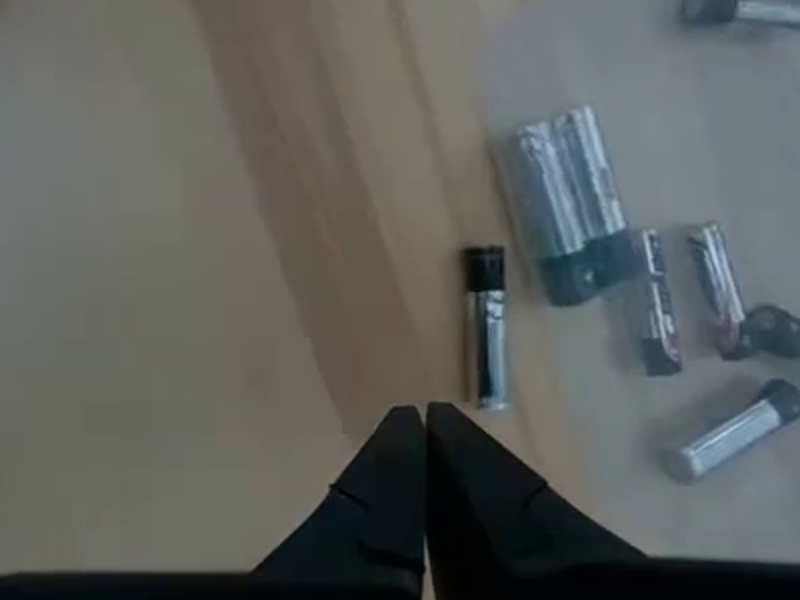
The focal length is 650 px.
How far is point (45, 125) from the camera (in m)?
0.137
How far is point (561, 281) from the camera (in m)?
0.175
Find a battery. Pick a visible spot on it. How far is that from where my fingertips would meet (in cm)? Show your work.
Where the fingertips would meet: pixel (410, 427), depth ≈ 10.9 cm
Battery: pixel (659, 337), depth ≈ 19.1 cm
Forward = object depth − fingertip depth = 19.1 − 10.9 = 8.2 cm
Right of the fingertips ≈ 8.1 cm
Down from the fingertips ≈ -1.3 cm
Straight-line distance = √(forward² + right² + down²) = √(8.2² + 8.1² + (-1.3)²) = 11.6 cm
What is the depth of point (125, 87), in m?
0.142
